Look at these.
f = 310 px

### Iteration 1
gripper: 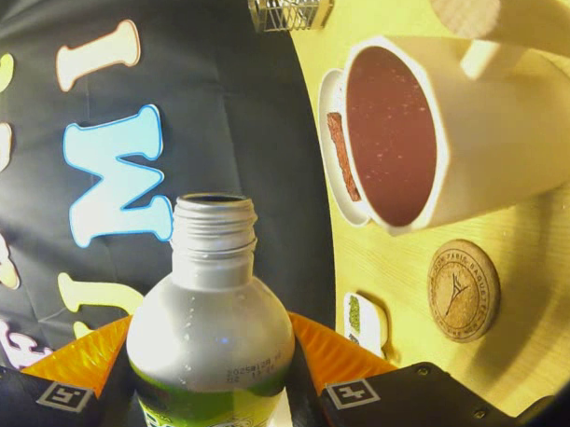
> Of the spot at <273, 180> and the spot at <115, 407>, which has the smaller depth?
the spot at <115, 407>

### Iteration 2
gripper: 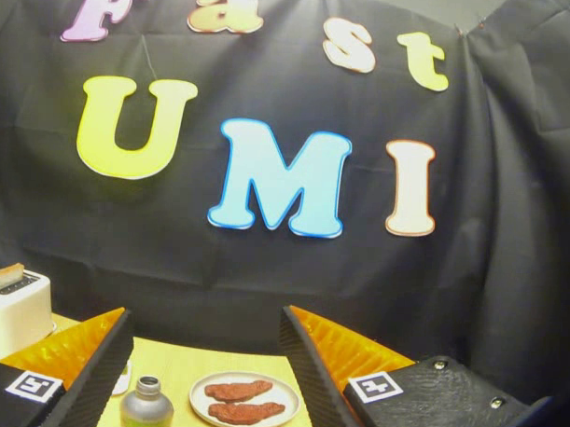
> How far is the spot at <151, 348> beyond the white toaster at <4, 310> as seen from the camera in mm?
approximately 305 mm
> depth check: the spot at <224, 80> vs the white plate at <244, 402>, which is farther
the spot at <224, 80>
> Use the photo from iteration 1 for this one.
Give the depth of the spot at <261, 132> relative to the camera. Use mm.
approximately 649 mm
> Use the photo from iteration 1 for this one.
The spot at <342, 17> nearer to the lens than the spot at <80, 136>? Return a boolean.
true
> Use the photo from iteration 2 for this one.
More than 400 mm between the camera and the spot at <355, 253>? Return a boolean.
true
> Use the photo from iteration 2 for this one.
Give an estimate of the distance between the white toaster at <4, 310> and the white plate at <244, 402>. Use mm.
approximately 468 mm
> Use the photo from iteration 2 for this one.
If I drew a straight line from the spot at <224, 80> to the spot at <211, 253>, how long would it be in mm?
approximately 508 mm
